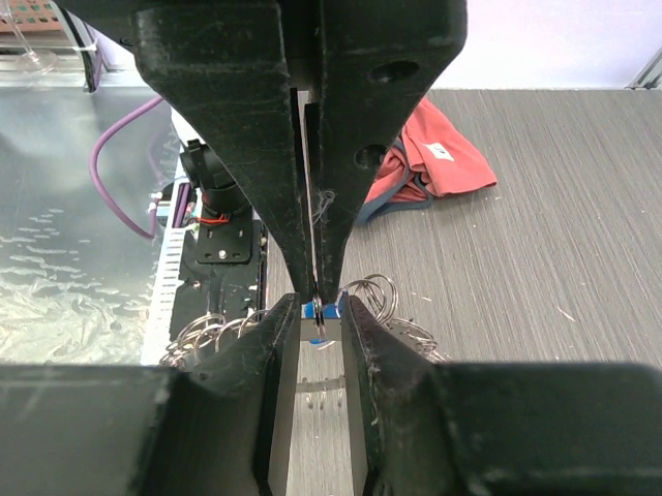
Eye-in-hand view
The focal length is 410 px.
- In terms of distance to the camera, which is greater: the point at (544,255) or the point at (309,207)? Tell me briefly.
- The point at (544,255) is more distant.
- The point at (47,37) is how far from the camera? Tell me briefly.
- The camera is 70.4 cm from the point at (47,37).
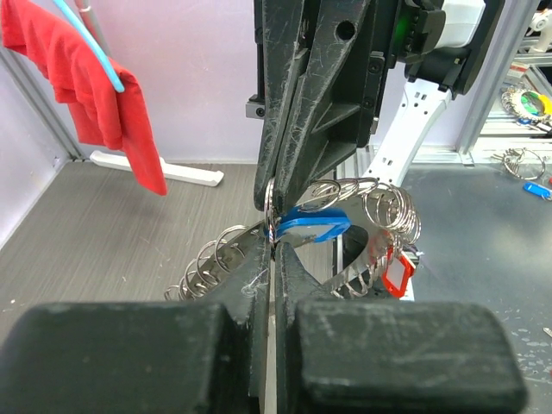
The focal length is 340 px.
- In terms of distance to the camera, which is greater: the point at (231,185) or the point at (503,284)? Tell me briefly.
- The point at (231,185) is more distant.
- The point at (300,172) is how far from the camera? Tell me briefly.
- The camera is 14.3 cm from the point at (300,172).
